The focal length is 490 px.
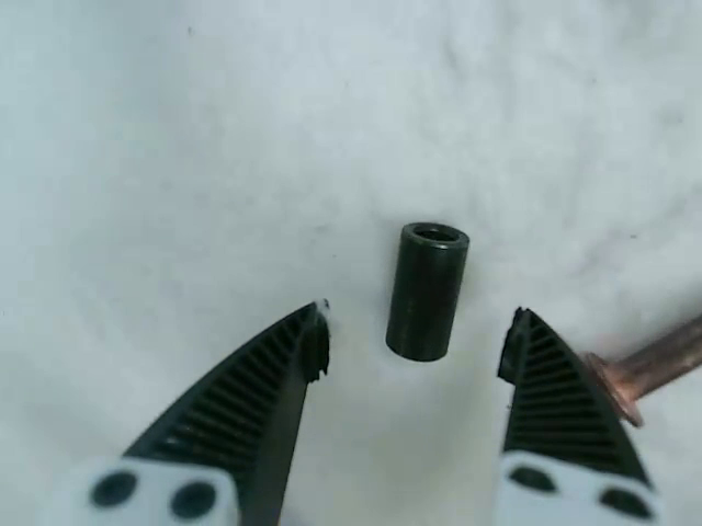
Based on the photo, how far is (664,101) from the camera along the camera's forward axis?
4.16 inches

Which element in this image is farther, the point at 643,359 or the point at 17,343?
the point at 17,343

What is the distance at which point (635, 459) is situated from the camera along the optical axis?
0.080 m

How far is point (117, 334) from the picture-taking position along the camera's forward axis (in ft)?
0.599

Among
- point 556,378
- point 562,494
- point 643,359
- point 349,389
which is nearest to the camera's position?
point 562,494

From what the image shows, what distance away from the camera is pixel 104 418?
7.87 inches

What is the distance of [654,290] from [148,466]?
112 millimetres

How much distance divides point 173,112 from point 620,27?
0.117 metres

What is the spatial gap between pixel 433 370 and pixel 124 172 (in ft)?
0.376

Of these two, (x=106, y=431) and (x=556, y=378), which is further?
(x=106, y=431)

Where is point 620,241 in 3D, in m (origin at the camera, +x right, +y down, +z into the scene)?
(0.060, -0.005, 0.116)

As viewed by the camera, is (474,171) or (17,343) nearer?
(474,171)

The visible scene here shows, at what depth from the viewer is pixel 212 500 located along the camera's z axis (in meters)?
0.074

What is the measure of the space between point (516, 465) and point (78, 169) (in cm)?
15.9

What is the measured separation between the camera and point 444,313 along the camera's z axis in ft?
0.416

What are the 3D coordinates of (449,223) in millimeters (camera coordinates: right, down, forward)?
(23, -11, 128)

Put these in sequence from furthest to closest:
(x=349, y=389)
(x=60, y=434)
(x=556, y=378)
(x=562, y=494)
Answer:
(x=60, y=434) > (x=349, y=389) > (x=556, y=378) > (x=562, y=494)

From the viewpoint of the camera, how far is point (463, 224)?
12.7 cm

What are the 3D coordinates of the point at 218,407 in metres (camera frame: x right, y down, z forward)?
(-0.028, 0.028, 0.096)

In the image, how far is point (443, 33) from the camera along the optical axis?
0.115 m

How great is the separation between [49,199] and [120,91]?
0.172 ft

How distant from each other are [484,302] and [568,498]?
2.48 inches

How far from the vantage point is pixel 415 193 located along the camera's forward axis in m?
0.129
